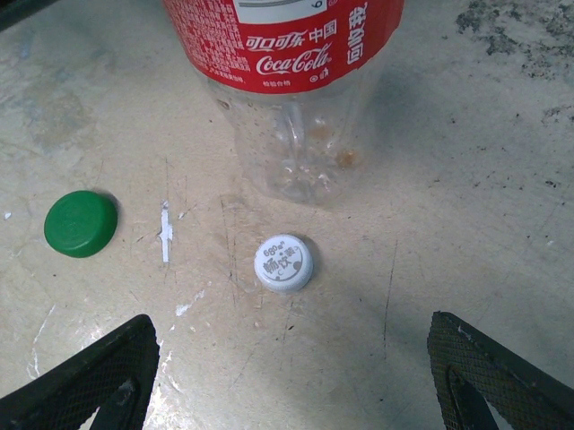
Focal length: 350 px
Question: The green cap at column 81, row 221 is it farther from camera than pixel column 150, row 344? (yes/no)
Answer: yes

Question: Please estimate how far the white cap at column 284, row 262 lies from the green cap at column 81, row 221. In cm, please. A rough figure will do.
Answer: approx. 12 cm

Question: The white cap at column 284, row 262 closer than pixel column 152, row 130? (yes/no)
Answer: yes

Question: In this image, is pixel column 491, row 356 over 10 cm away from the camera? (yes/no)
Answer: no

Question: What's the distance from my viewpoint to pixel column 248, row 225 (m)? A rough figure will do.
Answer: approx. 0.20 m

